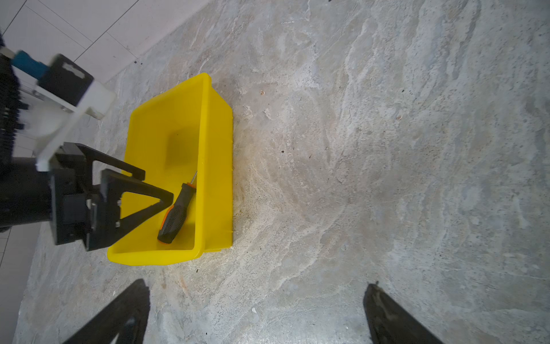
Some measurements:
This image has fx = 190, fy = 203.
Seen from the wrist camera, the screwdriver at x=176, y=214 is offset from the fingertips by 15 centimetres left.
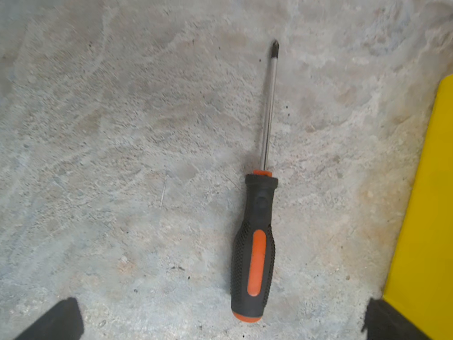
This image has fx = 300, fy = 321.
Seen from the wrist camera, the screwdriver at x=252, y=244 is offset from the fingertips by 2 centimetres right.
